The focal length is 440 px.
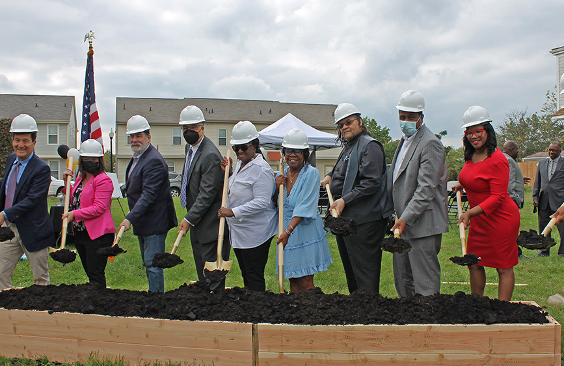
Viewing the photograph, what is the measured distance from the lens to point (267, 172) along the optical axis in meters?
4.01

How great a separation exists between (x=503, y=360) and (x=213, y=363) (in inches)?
73.2

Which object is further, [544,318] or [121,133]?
[121,133]

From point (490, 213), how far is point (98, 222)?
347cm

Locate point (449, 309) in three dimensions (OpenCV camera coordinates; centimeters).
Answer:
(113, 85, 295)

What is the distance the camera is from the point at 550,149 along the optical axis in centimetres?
721

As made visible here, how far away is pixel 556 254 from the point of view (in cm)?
731

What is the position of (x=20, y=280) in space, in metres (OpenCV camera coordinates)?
(-3.63, 1.35, 6.20)

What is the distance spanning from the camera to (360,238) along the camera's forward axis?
12.1 feet

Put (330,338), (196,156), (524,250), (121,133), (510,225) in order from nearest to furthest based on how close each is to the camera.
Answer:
1. (330,338)
2. (510,225)
3. (196,156)
4. (524,250)
5. (121,133)

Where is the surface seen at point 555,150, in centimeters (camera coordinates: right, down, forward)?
(453, -53, 720)

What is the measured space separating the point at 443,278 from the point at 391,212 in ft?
9.38

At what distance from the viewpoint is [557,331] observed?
274 cm

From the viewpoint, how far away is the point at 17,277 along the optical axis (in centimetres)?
636

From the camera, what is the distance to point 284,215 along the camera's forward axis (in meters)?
4.07

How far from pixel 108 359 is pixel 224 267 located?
1.14 m

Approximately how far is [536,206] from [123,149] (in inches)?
1136

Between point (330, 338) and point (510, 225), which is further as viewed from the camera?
point (510, 225)

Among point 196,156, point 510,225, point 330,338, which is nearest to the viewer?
point 330,338

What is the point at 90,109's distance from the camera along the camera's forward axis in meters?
8.83

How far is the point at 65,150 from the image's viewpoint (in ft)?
24.8

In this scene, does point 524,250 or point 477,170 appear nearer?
point 477,170

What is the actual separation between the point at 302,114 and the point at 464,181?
32930 millimetres
